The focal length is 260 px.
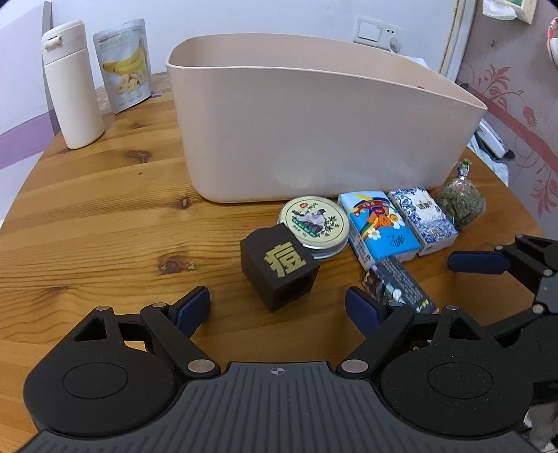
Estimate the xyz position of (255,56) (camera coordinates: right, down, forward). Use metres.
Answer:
(-0.029, -0.215, 0.274)

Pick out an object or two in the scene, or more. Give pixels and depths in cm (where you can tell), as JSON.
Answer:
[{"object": "round tin", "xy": [314, 223], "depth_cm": 18.4}, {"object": "round wooden table", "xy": [104, 226], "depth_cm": 19.1}, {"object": "black cube", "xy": [279, 266], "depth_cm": 14.6}, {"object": "dark small box", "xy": [398, 285], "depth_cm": 15.1}, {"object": "beige bin", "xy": [314, 132], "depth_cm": 16.1}, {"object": "white bottle", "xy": [71, 87]}]

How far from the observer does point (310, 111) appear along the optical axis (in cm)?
14.7

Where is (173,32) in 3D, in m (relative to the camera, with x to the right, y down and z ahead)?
(-0.242, -0.456, 0.442)

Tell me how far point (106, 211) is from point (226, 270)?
0.132m

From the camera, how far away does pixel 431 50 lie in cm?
61.4

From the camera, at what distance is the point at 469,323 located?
2.80 inches

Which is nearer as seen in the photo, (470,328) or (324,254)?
(470,328)

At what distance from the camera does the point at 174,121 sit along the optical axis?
0.319m

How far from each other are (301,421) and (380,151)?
187 mm

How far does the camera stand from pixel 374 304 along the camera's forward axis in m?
0.110

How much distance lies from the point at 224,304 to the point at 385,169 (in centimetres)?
16.3

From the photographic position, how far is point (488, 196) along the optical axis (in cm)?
27.8

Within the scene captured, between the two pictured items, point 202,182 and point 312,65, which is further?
point 312,65

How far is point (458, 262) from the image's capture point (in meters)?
0.180

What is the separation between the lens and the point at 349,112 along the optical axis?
15.1 cm

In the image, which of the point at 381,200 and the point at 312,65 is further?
the point at 312,65

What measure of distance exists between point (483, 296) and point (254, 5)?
691mm
